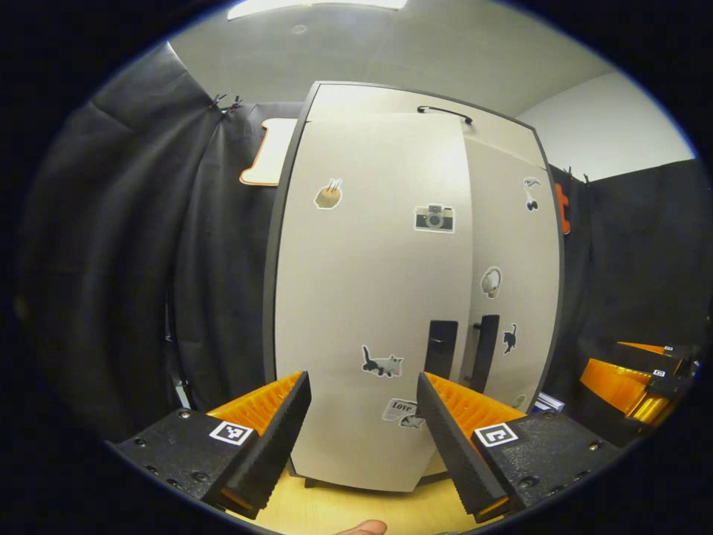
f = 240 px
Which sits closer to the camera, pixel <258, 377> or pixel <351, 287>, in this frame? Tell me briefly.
Pixel <351, 287>, by the look of it.
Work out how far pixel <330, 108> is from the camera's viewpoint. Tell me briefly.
Close to 33.4 centimetres.
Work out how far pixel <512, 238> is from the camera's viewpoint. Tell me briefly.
Approximately 29.2 centimetres.
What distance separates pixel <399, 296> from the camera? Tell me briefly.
Estimated at 25.7 centimetres.
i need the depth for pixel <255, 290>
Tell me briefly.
Estimated at 64.5 centimetres.
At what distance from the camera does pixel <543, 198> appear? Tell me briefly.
Around 29.9 centimetres.
